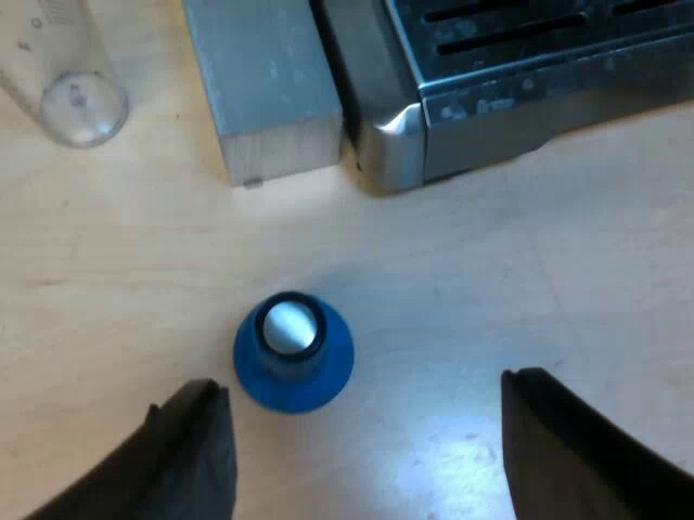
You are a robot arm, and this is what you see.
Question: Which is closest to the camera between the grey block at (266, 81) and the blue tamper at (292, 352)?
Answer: blue tamper

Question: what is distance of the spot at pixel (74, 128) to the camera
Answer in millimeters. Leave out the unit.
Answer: 288

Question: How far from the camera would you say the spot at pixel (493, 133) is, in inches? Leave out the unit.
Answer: 11.0

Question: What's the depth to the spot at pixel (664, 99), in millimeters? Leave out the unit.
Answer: 304

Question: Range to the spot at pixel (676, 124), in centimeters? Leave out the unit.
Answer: 33.0

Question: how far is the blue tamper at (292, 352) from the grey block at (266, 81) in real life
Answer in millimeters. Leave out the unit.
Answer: 114

